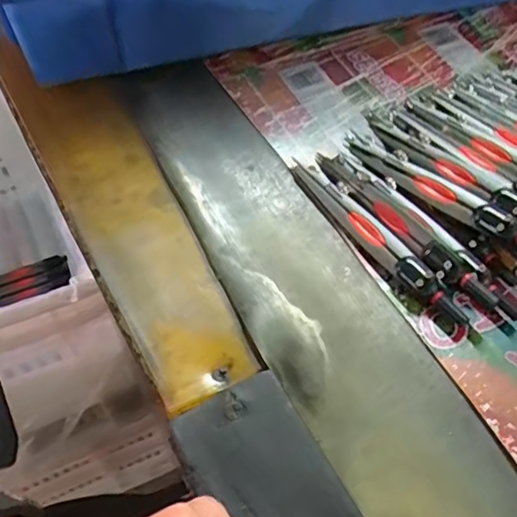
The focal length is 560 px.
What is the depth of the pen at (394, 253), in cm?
28.8
